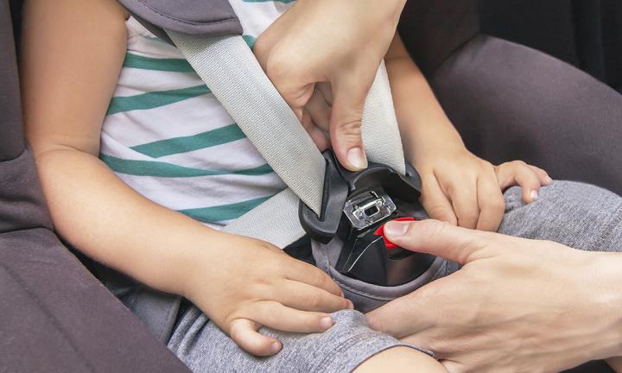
Question: Checking: how far is the point at (x=503, y=22) from the black buckle housing at (x=364, y=219)?
Answer: 330mm.

Question: depth check: the point at (x=618, y=109) beyond the point at (x=503, y=22)?
Answer: Nope.

Question: Kindly provide the distance between the point at (x=212, y=142) and the point at (x=618, y=109).
Answer: 278mm.

Question: Give me the depth of the black buckle housing.
Answer: 686mm.

Question: What's the camera's distance to the point at (x=150, y=143)?
Answer: 708mm.

Question: Could you estimate how far the point at (x=212, y=142) is from the camera?
Answer: 710mm.

